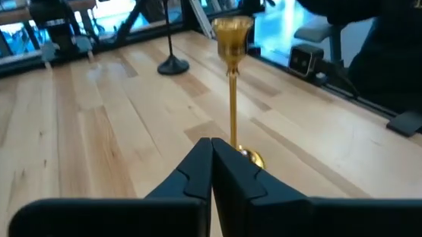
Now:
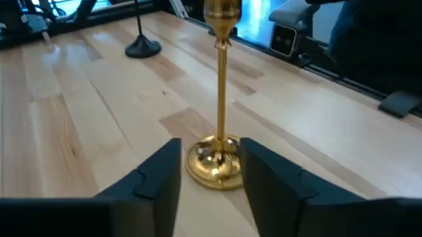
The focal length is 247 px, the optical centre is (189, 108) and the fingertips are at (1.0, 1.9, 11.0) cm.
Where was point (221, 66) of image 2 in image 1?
[232, 90]
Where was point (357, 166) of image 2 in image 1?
[359, 179]
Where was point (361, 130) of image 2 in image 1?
[367, 146]
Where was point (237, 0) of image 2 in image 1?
[243, 42]
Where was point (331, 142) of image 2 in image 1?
[338, 157]
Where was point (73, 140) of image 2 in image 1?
[113, 145]
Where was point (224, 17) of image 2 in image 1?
[233, 54]
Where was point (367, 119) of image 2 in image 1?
[375, 137]
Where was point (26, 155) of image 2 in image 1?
[76, 155]
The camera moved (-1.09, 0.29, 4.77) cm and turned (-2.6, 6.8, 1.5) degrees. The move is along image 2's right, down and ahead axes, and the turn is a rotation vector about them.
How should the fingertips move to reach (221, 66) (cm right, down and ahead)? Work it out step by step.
Match in image 1: (232, 90)
Lens distortion: small
Without the rotation = (232, 90) rotated by (2.6, -6.8, -1.5) degrees = (202, 78)
Shift in x = 202 - 221 = -19 px
Pixels from centre = 202 - 189 = 13 px
Depth = (focal length * move right - pixels from centre * move ahead) / shift = (247 * (-1.09) - 13 * 4.77) / (-19) = (-269.23 - 62.01) / (-19) = -331.24 / (-19) = 17.4 cm
Right of the camera = (x - centre x) * depth / focal length = (221 - 189) * 17.4 / 247 = 2.3 cm
Down from the camera = (y - centre y) * depth / focal length = (66 - 108) * 17.4 / 247 = -3.0 cm
From the fingertips = (right, down, depth) - fingertips = (2.3, -3.0, 17.4) - (1.0, 1.9, 11.0) = (1.3, -4.9, 6.4) cm
Between the fingers? no
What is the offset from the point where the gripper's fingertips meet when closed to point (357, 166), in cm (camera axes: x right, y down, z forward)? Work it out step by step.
Match in image 1: (359, 179)
Lens distortion: small
Without the rotation = (359, 179) rotated by (2.6, -6.8, -1.5) degrees = (319, 159)
Shift in x = 319 - 357 = -38 px
Pixels from centre = 319 - 189 = 130 px
Depth = (focal length * move right - pixels from centre * move ahead) / shift = (247 * (-1.09) - 130 * 4.77) / (-38) = (-269.23 - 620.1) / (-38) = -889.33 / (-38) = 23.4 cm
Right of the camera: about 16.1 cm
Down from the camera: about 5.6 cm
From the fingertips = (right, down, depth) - fingertips = (16.1, 5.6, 23.4) - (1.0, 1.9, 11.0) = (15.1, 3.7, 12.4) cm
Between the fingers? no
